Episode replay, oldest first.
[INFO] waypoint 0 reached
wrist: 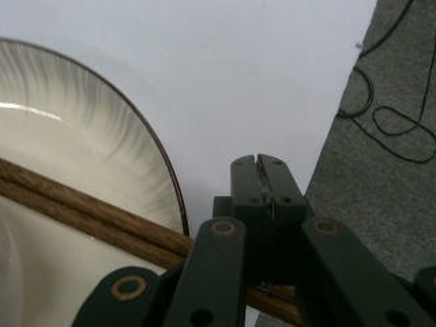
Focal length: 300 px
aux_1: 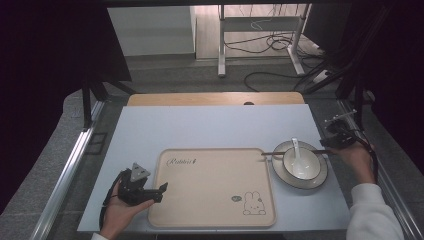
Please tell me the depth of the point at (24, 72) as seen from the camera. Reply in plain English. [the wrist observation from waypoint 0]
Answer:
I'd say 0.135 metres.
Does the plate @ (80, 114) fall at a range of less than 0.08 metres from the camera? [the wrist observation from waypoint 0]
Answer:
no
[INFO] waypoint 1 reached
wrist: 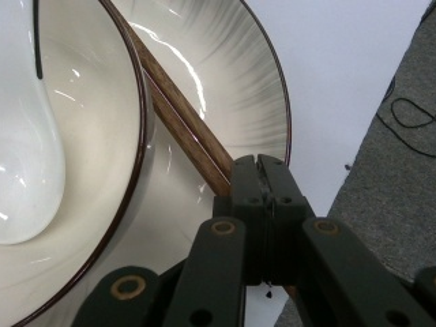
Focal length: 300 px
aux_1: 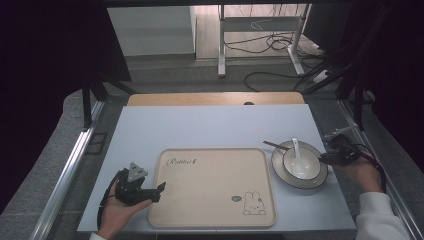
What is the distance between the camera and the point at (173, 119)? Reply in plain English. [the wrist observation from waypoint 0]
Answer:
Approximately 0.157 metres.
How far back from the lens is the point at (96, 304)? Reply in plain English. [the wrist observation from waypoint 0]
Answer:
The point at (96, 304) sits about 0.052 metres away.
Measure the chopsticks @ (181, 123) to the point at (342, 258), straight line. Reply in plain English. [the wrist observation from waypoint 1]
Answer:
Best guess: 0.075 metres.
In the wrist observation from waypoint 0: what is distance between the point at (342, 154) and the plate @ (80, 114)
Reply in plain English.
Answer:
Straight line: 0.827 metres.
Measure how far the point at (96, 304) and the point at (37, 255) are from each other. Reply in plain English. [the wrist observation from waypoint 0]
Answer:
Around 0.099 metres, point to point.
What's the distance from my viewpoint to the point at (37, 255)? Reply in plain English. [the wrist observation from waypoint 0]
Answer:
0.132 metres or so.
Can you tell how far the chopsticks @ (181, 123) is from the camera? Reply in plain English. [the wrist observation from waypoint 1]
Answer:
About 0.113 metres.
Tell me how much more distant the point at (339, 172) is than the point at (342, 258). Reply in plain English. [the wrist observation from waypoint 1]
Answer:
Looks like 0.098 metres.
